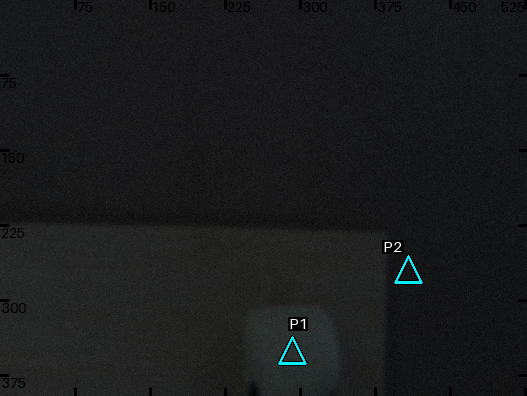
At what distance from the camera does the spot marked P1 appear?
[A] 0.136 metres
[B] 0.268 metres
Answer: [A] 0.136 metres
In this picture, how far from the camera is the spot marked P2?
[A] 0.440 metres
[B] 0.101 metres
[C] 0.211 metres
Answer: [C] 0.211 metres
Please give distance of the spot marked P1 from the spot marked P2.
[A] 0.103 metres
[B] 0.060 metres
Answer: [A] 0.103 metres
